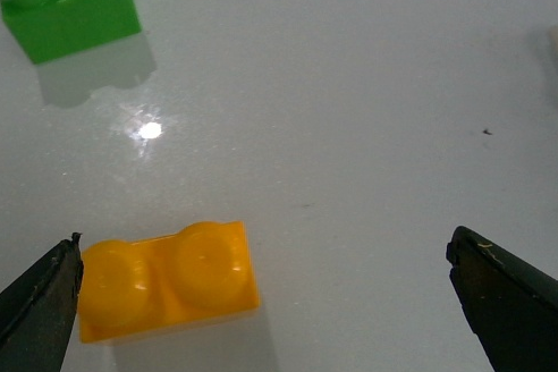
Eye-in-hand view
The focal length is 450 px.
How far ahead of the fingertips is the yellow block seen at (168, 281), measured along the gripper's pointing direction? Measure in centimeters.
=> 2.7 cm
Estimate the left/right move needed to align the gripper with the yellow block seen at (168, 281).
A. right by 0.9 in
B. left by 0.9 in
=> B. left by 0.9 in
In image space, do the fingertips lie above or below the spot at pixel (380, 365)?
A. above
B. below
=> A. above
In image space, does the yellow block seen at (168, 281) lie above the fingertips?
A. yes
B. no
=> B. no
